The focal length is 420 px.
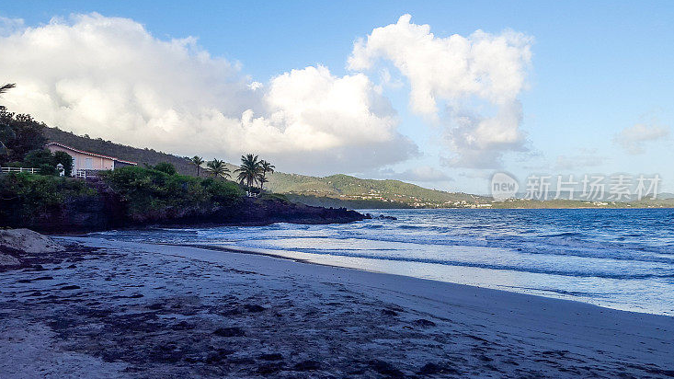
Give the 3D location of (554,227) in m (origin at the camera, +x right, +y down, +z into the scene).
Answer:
(26.39, 4.66, 51.79)

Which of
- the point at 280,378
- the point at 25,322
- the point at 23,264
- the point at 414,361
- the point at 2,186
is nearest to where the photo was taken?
the point at 280,378

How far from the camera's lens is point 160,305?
269 inches

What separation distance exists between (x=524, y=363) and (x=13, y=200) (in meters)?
40.2

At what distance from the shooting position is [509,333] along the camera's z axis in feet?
21.4

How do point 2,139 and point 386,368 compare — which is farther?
point 2,139

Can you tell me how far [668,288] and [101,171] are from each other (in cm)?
4776

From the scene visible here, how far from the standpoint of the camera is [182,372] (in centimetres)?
389

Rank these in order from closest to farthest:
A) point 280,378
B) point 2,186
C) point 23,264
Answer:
point 280,378 → point 23,264 → point 2,186

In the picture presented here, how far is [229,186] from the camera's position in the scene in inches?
2176

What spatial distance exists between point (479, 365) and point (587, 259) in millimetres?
18519

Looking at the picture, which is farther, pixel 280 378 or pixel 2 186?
pixel 2 186

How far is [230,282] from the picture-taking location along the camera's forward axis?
30.9 feet

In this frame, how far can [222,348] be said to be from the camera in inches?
184

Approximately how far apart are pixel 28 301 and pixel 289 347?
198 inches

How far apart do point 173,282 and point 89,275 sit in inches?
93.4

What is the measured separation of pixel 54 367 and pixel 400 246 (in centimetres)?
2357

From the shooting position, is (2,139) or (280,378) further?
(2,139)

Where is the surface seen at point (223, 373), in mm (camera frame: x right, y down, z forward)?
(-1063, 1723, 3926)

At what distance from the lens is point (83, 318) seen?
5.85m

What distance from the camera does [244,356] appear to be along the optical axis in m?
4.43

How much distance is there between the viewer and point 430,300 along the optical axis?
937cm

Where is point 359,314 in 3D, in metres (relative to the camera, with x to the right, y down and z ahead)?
(0.35, 2.00, 6.77)
